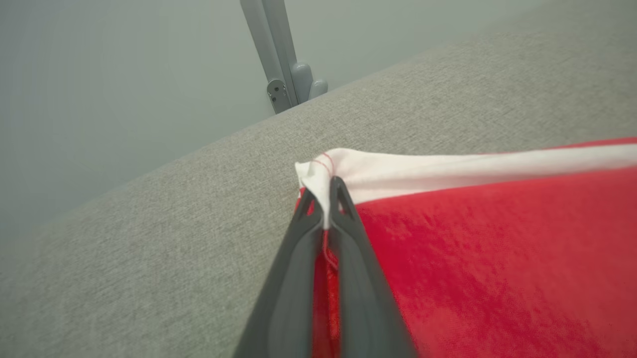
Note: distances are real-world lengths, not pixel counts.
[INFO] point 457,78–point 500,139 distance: 0.077 metres
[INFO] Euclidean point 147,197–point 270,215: 0.088 metres
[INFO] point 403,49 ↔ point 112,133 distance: 0.590 metres
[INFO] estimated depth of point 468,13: 0.531 metres
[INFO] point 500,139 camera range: 0.133 metres
